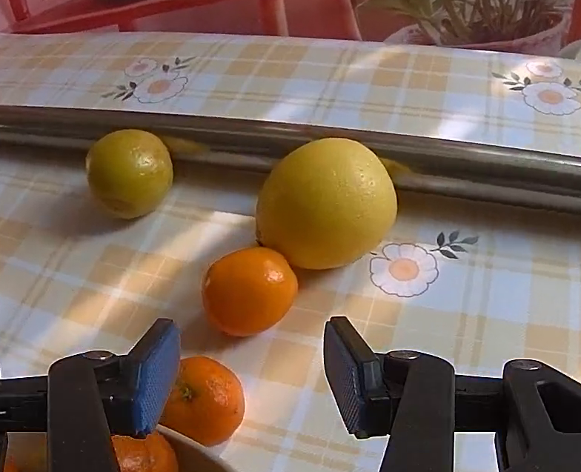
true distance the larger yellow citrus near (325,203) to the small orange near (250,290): 5 centimetres.
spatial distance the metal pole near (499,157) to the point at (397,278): 7 centimetres.
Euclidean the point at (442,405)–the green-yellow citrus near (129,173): 22 centimetres.
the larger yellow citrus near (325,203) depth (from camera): 22 centimetres.
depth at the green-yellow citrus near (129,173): 26 centimetres.
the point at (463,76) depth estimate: 34 centimetres.
